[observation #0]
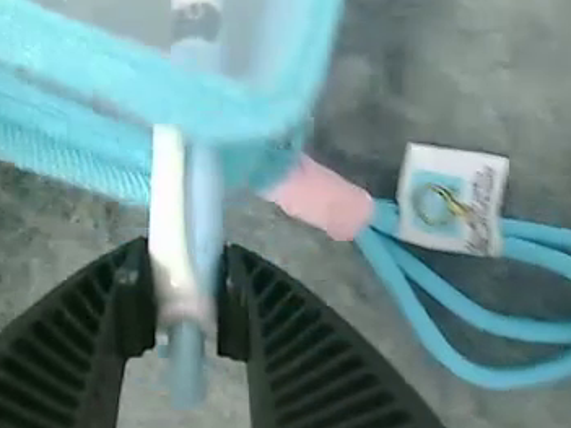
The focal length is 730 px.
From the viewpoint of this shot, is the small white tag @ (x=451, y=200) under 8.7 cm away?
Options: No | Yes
No

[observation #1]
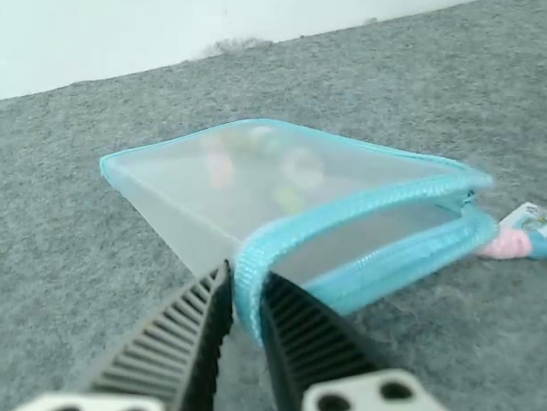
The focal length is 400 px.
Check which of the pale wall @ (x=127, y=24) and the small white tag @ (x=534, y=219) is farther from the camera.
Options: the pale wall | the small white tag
the pale wall

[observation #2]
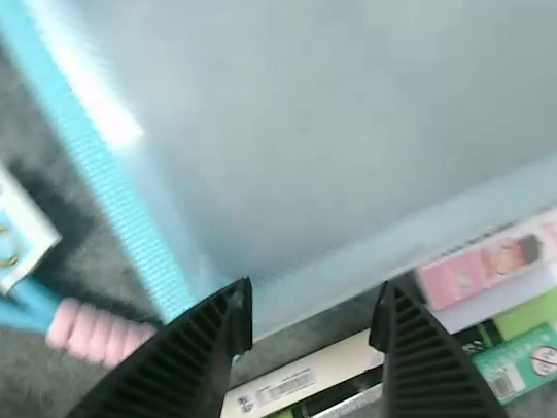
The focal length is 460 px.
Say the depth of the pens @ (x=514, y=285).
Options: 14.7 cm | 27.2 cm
14.7 cm

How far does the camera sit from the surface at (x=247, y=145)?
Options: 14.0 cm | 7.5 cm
14.0 cm

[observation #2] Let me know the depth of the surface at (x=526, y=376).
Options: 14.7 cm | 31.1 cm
14.7 cm

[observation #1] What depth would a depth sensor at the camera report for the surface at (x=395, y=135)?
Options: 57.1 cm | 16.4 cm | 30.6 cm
30.6 cm

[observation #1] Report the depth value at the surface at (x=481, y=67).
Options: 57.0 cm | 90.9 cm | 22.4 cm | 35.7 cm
35.7 cm

